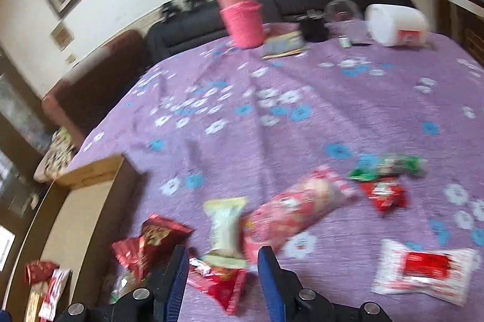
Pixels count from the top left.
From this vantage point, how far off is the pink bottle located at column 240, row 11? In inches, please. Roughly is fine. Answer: 13 in
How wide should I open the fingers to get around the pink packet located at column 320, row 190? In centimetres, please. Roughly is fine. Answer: 3 cm
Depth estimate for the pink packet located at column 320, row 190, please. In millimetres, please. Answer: 155 mm
